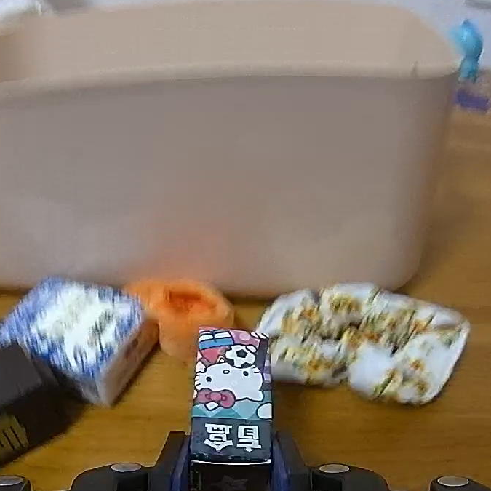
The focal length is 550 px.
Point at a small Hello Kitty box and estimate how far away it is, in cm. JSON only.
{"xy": [232, 372], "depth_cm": 14.5}
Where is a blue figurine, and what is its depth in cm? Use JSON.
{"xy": [466, 37], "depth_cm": 51.1}
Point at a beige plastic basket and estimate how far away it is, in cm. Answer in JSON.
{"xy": [244, 145], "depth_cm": 19.7}
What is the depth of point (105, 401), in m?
0.22
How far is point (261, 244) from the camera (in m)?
0.23
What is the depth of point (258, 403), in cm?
13.7
